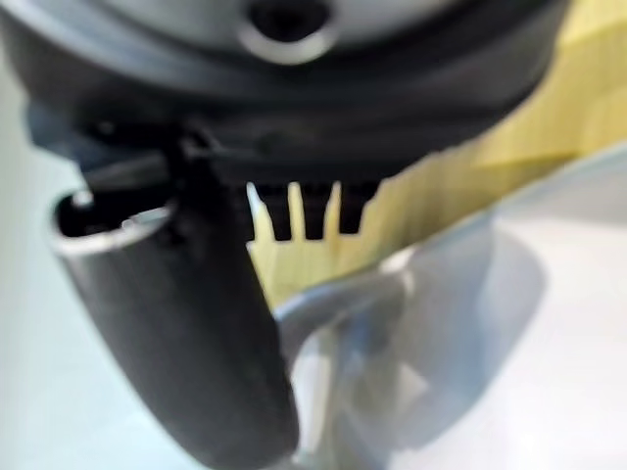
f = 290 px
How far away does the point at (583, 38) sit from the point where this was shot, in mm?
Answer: Somewhere near 85 millimetres.
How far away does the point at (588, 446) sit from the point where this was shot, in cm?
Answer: The camera is 6.5 centimetres from the point at (588, 446).
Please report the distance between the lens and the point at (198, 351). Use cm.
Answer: It's 6.7 centimetres away.
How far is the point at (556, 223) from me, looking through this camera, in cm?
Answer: Somewhere near 8.7 centimetres.
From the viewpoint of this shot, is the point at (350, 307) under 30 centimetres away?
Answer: Yes.
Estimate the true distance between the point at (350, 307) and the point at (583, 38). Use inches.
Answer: 4.9 inches or so.
